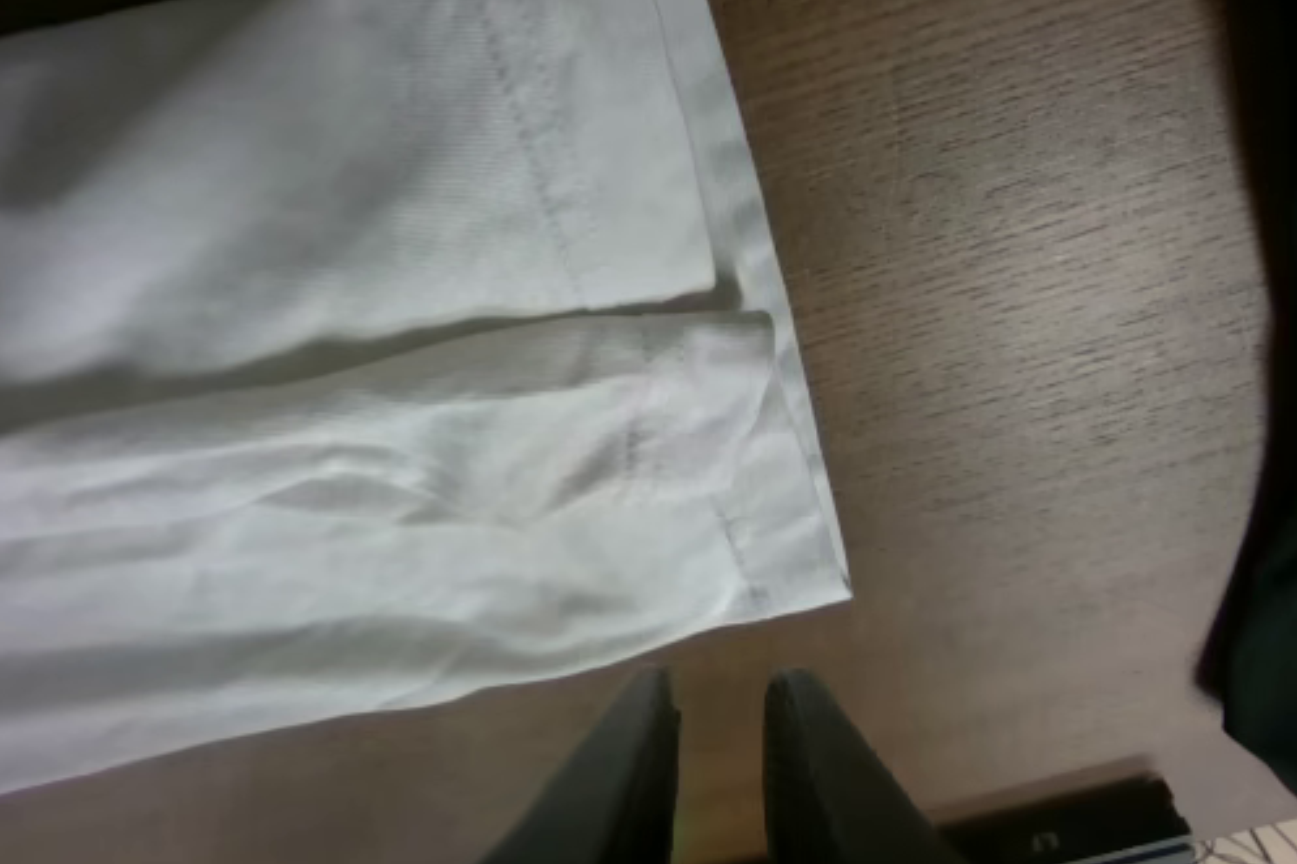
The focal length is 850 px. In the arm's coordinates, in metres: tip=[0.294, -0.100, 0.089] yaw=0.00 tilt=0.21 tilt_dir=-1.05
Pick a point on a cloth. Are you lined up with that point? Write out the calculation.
Cloth: pixel (356, 439)
Going straight down, the gripper lands at: (670, 295)
Error right in the picture ≈ -0.072 m
Error up in the picture ≈ -0.034 m
Picture right, in the arm's axes = (cos(yaw), sin(yaw)) = (cos(0.00), sin(0.00)) = (1.000, 0.000)
Picture up, in the arm's axes = (-sin(yaw), cos(yaw)) = (0.000, 1.000)
Move = error right × picture right + error up × picture up = -0.072 × (1.000, 0.000) + (-0.034) × (0.000, 1.000) = (-0.072, -0.034) m
Target = tip + move = (0.294, -0.100) + (-0.072, -0.034) = (0.222, -0.134) m
Length of the move = √((-0.072)² + (-0.034)²) = 0.080 m
Lined up (within 0.02 m)? 0.080 ≥ 0.02, so no
